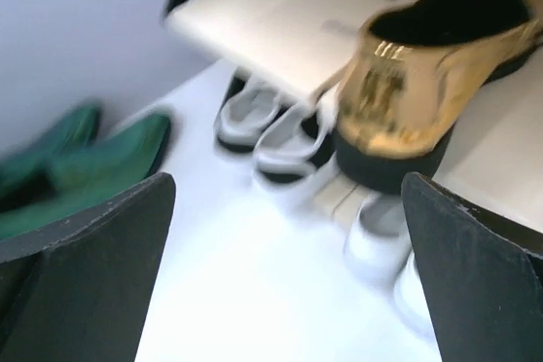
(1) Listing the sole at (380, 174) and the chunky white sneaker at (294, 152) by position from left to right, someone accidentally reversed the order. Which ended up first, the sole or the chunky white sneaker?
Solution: the sole
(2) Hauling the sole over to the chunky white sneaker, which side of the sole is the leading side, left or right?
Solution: left
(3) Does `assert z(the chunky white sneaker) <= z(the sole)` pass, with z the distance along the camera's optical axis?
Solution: no
